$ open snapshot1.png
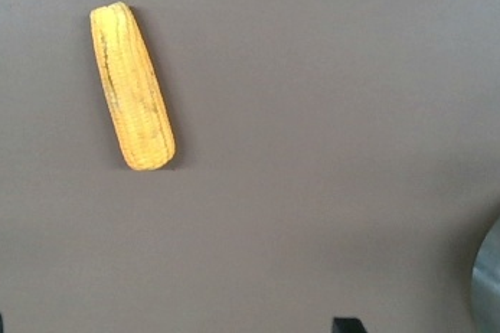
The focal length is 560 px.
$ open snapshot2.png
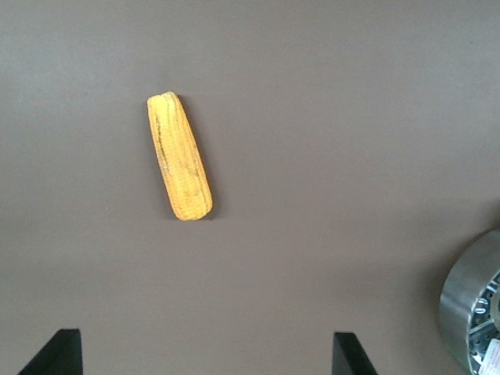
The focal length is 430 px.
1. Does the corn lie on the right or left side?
Left
